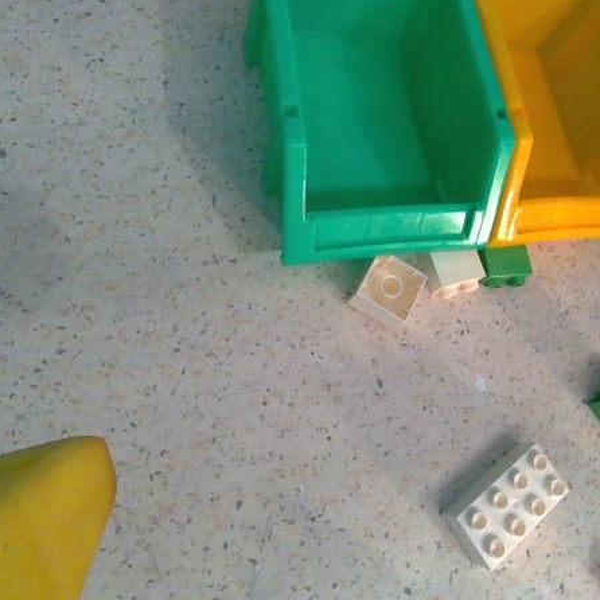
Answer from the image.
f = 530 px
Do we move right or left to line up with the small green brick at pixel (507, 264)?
Right
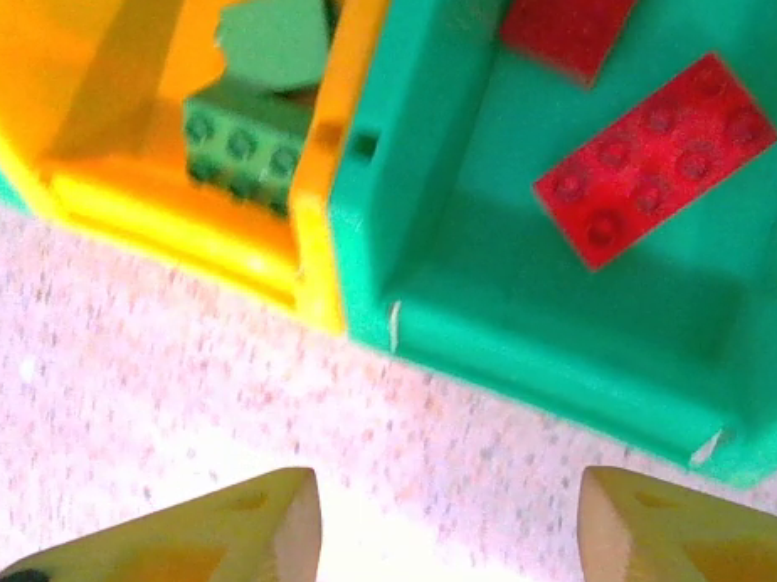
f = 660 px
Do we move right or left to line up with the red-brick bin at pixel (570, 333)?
Right
